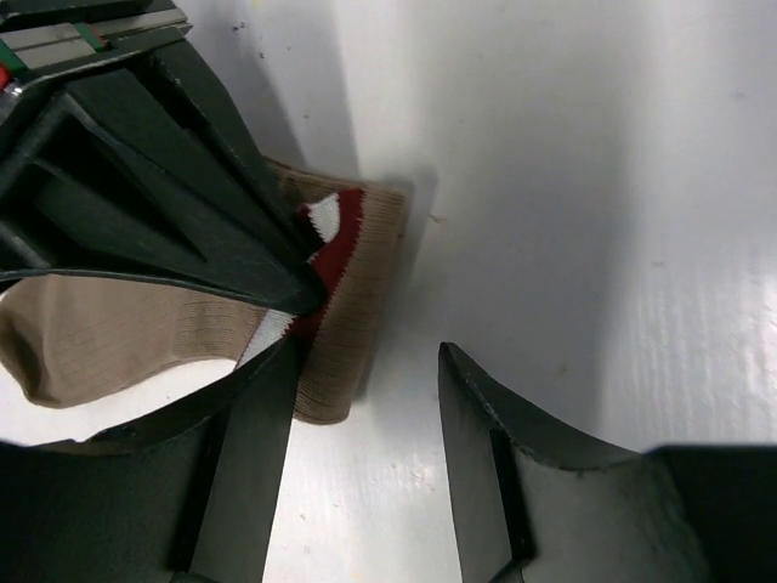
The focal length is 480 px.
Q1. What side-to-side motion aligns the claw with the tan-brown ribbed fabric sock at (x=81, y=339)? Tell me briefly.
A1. Maybe 16 cm to the left.

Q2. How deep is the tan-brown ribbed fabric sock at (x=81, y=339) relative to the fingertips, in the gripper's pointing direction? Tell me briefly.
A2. Close to 6 cm.

